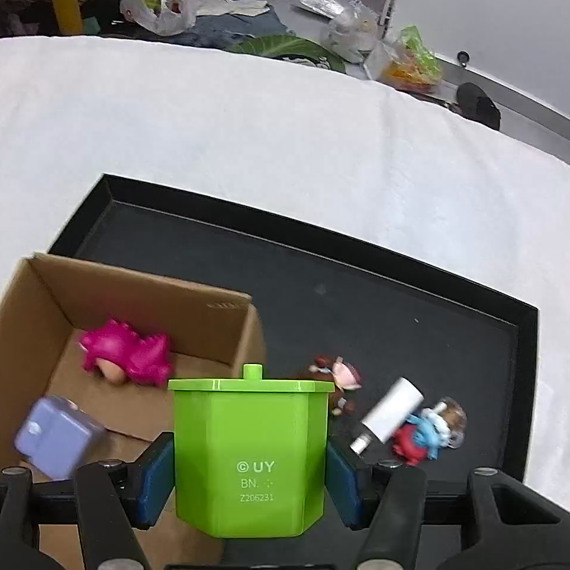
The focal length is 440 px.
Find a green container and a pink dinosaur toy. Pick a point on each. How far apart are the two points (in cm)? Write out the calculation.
Green container: at (250, 442), depth ≈ 11.5 cm
Pink dinosaur toy: at (115, 348), depth ≈ 28.5 cm
Offset in the image plane ≈ 9.3 cm
Depth offset = 28.5 - 11.5 = 17.0 cm
Straight-line distance = √(offset in the image plane² + depth offset²) = √(9.3² + 17.0²) = 19.4 cm
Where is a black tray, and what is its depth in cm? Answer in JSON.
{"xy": [325, 292], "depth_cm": 35.5}
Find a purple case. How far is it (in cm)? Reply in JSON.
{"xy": [55, 437], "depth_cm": 25.1}
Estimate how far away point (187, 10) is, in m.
1.152
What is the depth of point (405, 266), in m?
0.343
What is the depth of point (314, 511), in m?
0.120
